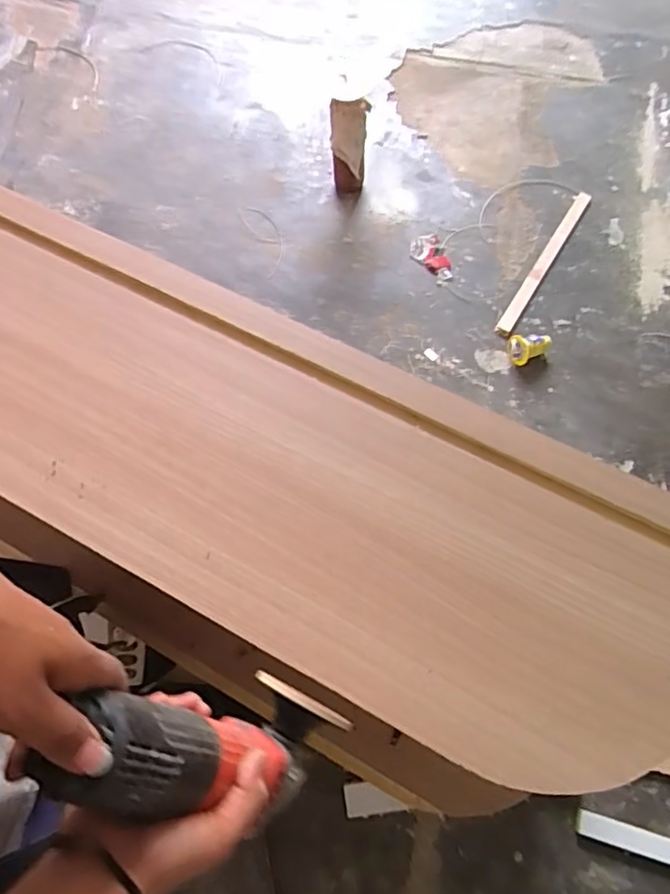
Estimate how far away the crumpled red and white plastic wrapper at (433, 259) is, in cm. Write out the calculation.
Endpoints: (419, 236), (445, 283)
Physical size ≈ 14.5 cm
Size in pixels = √((445 - 419)² + (283 - 236)²) = 54 px
Focal length ≈ 570 px
Depth = focal length × physical size / size in pixels = 570 × 14.5 / 54 = 153.1 cm
